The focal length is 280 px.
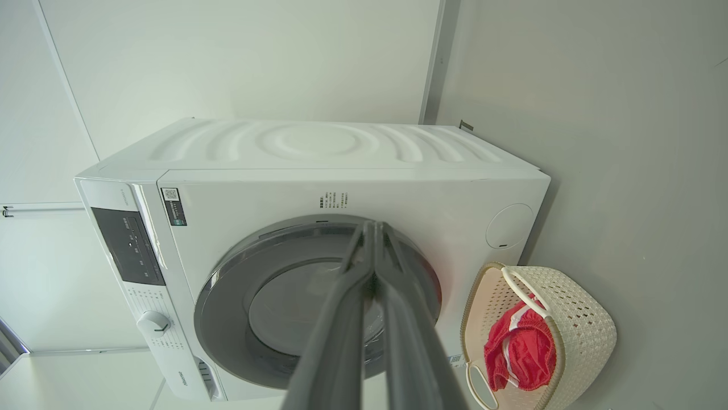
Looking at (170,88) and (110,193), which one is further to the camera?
(170,88)

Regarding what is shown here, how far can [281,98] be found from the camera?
0.792m

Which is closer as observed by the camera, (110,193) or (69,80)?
(110,193)

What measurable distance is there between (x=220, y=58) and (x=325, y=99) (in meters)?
0.286

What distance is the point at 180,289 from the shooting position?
395mm

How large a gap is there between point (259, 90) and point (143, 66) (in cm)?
29.0

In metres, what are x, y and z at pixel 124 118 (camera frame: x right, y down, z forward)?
(-0.637, -0.231, 0.738)

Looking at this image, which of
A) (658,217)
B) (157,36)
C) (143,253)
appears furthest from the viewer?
(157,36)

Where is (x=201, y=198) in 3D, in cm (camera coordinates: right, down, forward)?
(-19.4, -0.7, 34.0)

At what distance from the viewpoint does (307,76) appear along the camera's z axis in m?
0.787

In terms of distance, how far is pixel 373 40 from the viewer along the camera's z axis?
0.752m

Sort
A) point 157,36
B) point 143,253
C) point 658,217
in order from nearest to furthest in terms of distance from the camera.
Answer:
point 658,217, point 143,253, point 157,36

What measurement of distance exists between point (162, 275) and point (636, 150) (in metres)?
0.642

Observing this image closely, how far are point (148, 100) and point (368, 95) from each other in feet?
1.947

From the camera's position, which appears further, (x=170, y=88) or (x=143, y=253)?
(x=170, y=88)

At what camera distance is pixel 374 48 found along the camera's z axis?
761 mm

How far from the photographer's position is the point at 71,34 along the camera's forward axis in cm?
64.4

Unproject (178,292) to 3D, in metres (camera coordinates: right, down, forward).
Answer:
(-0.262, 0.126, 0.397)

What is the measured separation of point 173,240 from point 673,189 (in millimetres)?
584

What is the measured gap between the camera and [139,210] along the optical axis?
0.338 metres

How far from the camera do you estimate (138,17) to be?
661 millimetres

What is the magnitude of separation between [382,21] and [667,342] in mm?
842

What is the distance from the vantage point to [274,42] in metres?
0.731
